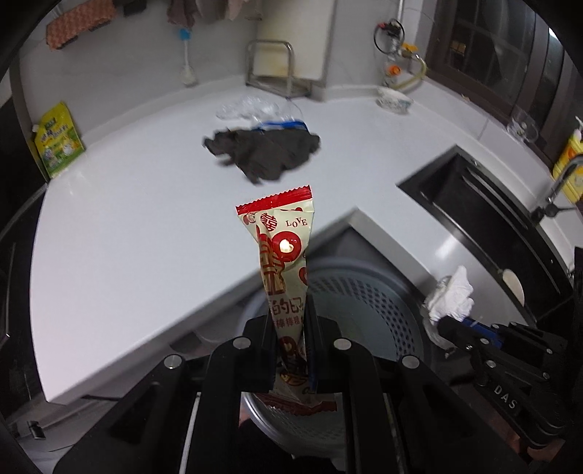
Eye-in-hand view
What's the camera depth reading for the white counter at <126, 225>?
230 millimetres
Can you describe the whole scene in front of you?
You are looking down at a white kitchen counter with a dark sink on the right and a dark crumpled item lying on the counter. Your black gripper is holding a red and cream wrapper above a round grey bin with holes in it. A crumpled white piece of material is near the bin's right side, and a yellow-green packet stands at the far left of the counter.
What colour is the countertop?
White
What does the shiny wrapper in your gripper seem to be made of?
Thin plastic film
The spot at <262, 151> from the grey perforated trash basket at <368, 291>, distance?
260 millimetres
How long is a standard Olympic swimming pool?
50 metres
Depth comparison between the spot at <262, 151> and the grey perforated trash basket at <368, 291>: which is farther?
the grey perforated trash basket
